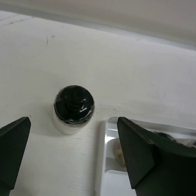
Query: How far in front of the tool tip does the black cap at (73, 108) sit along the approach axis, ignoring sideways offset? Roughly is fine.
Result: ~0.05 meters.
